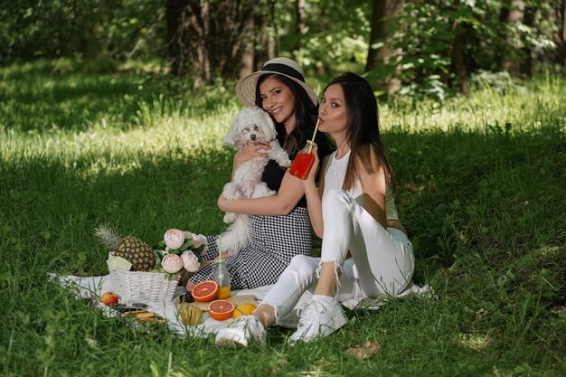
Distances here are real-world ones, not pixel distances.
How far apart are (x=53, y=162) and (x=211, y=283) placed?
138 inches

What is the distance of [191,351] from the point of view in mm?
3811

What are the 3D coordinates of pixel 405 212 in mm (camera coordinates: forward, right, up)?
(5930, 911, -182)

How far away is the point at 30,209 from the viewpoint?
6250 millimetres

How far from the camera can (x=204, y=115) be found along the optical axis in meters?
9.46

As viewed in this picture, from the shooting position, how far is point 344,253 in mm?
4066

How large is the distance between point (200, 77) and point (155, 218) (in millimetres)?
5308

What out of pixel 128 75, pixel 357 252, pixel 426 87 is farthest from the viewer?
pixel 128 75

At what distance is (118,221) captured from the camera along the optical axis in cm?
608

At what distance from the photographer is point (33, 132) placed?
9.23m

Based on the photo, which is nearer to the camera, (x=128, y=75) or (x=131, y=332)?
(x=131, y=332)

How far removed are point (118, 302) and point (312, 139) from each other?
1410 millimetres

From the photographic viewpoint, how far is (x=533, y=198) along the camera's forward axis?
5430mm

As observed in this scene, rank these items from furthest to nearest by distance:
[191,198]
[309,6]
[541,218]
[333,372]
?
[309,6], [191,198], [541,218], [333,372]

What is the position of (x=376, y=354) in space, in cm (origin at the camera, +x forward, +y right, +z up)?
(378, 44, -79)

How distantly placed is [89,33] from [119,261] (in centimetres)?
1334

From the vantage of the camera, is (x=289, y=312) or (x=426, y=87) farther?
(x=426, y=87)

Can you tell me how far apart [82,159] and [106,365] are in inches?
183

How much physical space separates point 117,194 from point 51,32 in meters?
5.88

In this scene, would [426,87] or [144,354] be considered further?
[426,87]

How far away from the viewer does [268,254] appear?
4.81 meters

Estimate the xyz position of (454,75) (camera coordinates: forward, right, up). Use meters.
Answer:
(10.55, 2.27, 1.50)

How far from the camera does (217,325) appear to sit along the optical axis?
13.7 feet
